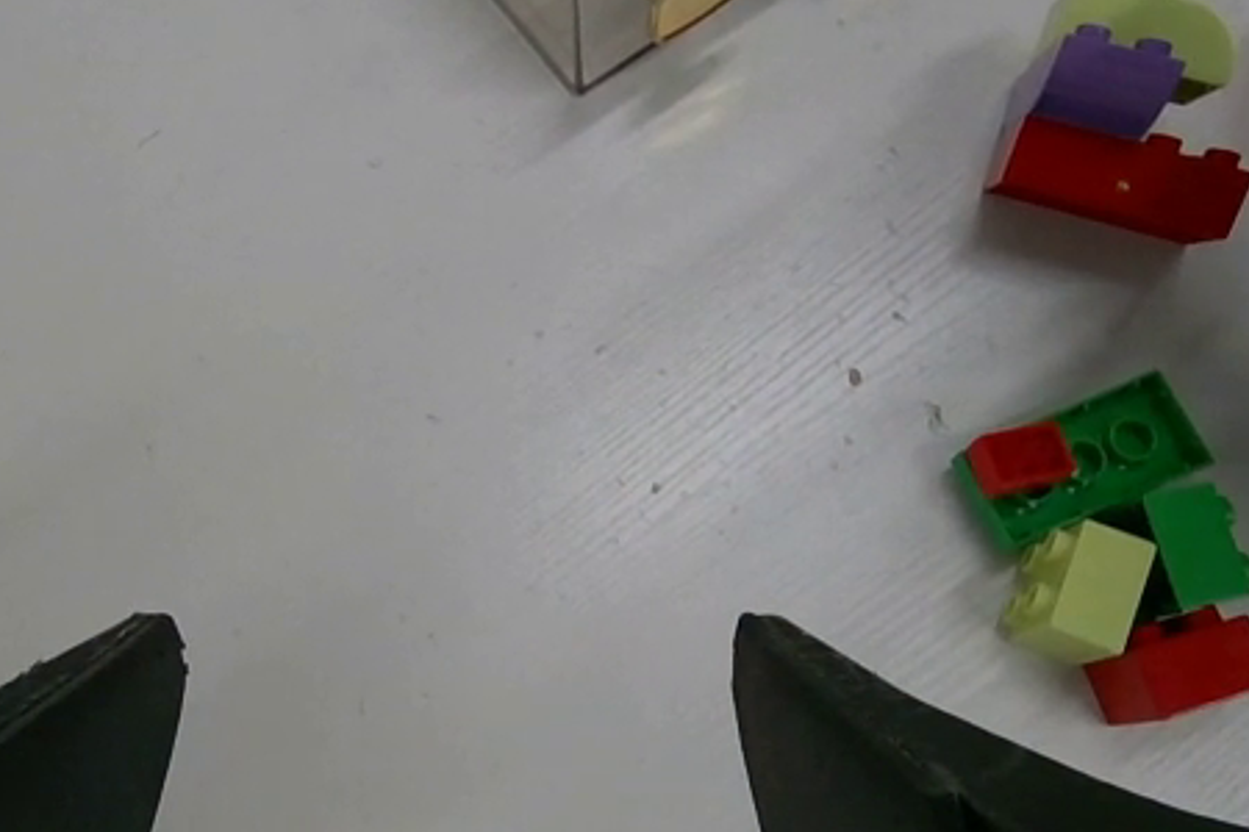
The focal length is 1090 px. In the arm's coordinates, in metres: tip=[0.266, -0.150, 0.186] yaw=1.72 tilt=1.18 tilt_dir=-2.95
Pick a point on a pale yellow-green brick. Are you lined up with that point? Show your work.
Pale yellow-green brick: at (1139, 12)
Where the gripper would land, going straight down: (540, 744)
Error right in the image ≈ 0.175 m
Error up in the image ≈ 0.191 m
Image right, in the arm's axes = (cos(yaw), sin(yaw)) = (cos(1.72), sin(1.72)) = (-0.149, 0.989)
Image up, in the arm's axes = (-sin(yaw), cos(yaw)) = (-0.989, -0.149)
Move = error right × image right + error up × image up = 0.175 × (-0.149, 0.989) + 0.191 × (-0.989, -0.149) = (-0.215, 0.145) m
New position = tip + move = (0.266, -0.150) + (-0.215, 0.145) = (0.051, -0.005) m
Length of the move = √((-0.215)² + 0.145²) = 0.259 m
Lined up (within 0.02 m)? 0.259 ≥ 0.02, so no
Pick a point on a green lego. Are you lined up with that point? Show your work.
Green lego: at (1133, 436)
Where the gripper would land, going straight down: (540, 744)
Error right in the image ≈ 0.175 m
Error up in the image ≈ 0.083 m
Image right, in the arm's axes = (cos(yaw), sin(yaw)) = (cos(1.72), sin(1.72)) = (-0.149, 0.989)
Image up, in the arm's axes = (-sin(yaw), cos(yaw)) = (-0.989, -0.149)
Move = error right × image right + error up × image up = 0.175 × (-0.149, 0.989) + 0.083 × (-0.989, -0.149) = (-0.108, 0.161) m
New position = tip + move = (0.266, -0.150) + (-0.108, 0.161) = (0.158, 0.011) m
Length of the move = √((-0.108)² + 0.161²) = 0.194 m
Lined up (within 0.02 m)? 0.194 ≥ 0.02, so no
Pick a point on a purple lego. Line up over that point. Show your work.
Purple lego: at (1103, 87)
Where the gripper would land, going straight down: (540, 744)
Error right in the image ≈ 0.162 m
Error up in the image ≈ 0.169 m
Image right, in the arm's axes = (cos(yaw), sin(yaw)) = (cos(1.72), sin(1.72)) = (-0.149, 0.989)
Image up, in the arm's axes = (-sin(yaw), cos(yaw)) = (-0.989, -0.149)
Move = error right × image right + error up × image up = 0.162 × (-0.149, 0.989) + 0.169 × (-0.989, -0.149) = (-0.191, 0.135) m
New position = tip + move = (0.266, -0.150) + (-0.191, 0.135) = (0.075, -0.015) m
Length of the move = √((-0.191)² + 0.135²) = 0.234 m
Lined up to begin with (within 0.02 m)? 0.234 ≥ 0.02, so no
